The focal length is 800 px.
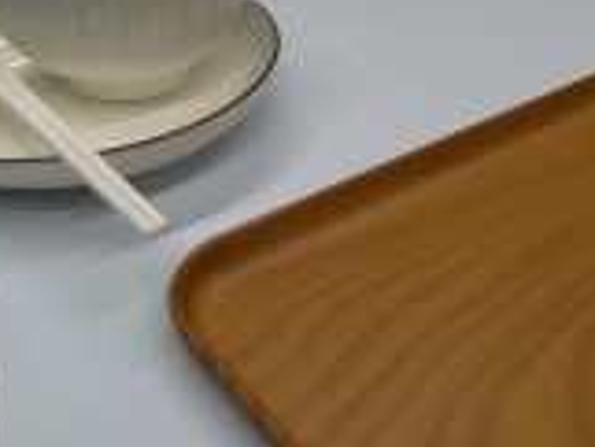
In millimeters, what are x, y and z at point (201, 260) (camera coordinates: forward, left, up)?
(266, 32, -13)

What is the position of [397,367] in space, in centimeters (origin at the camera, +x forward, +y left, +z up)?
(23.8, -3.0, -4.4)

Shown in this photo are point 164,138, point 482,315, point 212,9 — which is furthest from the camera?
point 212,9

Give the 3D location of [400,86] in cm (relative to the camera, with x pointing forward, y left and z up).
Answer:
(37.5, -4.8, 6.2)

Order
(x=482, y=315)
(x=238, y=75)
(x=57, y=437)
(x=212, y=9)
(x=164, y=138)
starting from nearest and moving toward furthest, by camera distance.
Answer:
1. (x=57, y=437)
2. (x=482, y=315)
3. (x=164, y=138)
4. (x=212, y=9)
5. (x=238, y=75)

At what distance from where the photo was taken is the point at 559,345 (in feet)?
0.800

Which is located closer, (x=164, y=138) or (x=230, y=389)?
(x=230, y=389)

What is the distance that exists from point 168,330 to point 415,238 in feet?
0.309

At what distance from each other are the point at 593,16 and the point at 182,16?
238 millimetres

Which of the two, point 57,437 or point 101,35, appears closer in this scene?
point 57,437

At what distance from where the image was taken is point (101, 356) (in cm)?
24.9

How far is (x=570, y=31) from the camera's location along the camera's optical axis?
42.4cm

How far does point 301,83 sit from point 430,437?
0.208m

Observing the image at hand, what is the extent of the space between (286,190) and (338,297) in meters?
0.068

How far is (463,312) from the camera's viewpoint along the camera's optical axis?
0.842 feet

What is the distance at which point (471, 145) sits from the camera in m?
0.325

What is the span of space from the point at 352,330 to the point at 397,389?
0.090 feet

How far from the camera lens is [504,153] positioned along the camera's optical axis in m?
0.330

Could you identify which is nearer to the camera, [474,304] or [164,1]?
[474,304]

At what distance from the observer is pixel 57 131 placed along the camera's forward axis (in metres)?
0.287

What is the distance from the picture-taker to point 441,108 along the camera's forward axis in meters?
0.361

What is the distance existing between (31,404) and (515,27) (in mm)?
313

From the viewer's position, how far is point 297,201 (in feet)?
0.941
